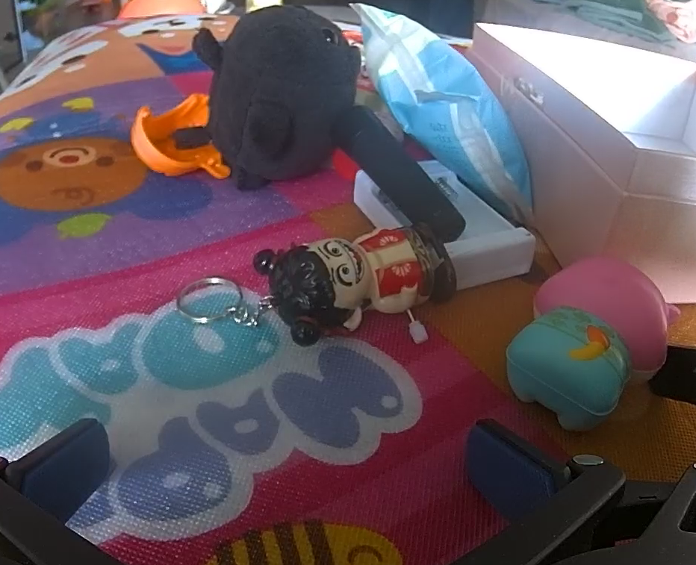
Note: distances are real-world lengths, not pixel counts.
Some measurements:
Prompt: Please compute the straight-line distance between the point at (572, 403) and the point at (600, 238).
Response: The direct distance between the point at (572, 403) and the point at (600, 238) works out to 76 millimeters.

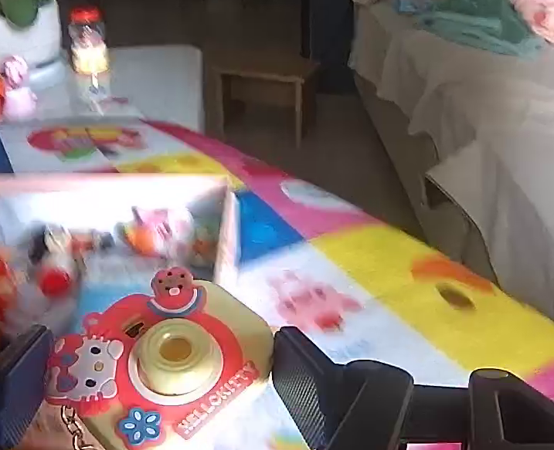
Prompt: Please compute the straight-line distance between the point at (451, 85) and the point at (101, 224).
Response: The direct distance between the point at (451, 85) and the point at (101, 224) works out to 862 millimeters.

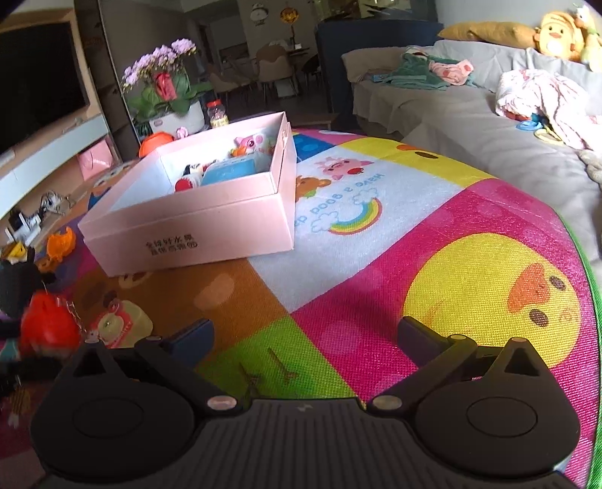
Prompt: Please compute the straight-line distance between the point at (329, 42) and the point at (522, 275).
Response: The direct distance between the point at (329, 42) and the point at (522, 275) works out to 2033 millimeters.

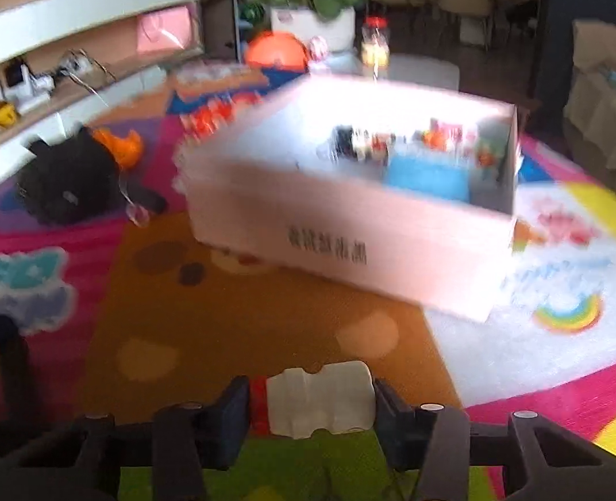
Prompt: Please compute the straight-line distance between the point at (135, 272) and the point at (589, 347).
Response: The direct distance between the point at (135, 272) and the point at (589, 347) works out to 289 millimeters.

